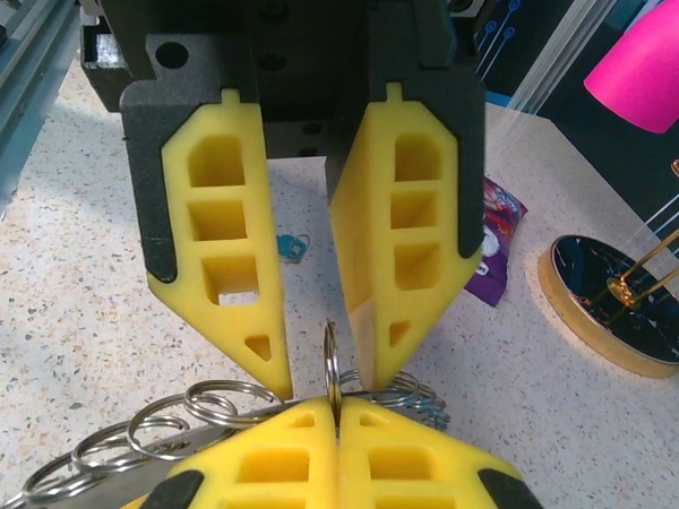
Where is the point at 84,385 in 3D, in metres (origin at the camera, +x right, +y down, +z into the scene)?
(-0.129, 0.066, 0.219)

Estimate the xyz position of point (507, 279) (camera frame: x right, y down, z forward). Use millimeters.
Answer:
(143, 22, 378)

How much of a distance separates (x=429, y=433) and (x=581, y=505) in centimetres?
26.7

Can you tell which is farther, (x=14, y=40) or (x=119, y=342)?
(x=14, y=40)

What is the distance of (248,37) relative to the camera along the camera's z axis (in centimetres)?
9.3

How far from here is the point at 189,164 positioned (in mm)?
87

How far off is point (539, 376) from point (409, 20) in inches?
12.16

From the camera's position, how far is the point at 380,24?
0.094 meters

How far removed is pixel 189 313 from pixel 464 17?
0.100 m

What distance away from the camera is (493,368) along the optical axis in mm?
323

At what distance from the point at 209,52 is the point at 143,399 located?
0.193m

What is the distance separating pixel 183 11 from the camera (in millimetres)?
88

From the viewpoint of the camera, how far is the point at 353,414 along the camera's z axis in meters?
0.082

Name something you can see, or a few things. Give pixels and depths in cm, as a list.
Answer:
- teal key (293, 246): 33.8 cm

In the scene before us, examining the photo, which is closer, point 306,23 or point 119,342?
point 306,23

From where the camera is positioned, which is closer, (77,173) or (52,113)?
(77,173)

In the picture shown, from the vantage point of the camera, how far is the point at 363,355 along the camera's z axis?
10.7 cm

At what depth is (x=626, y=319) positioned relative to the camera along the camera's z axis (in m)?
0.389
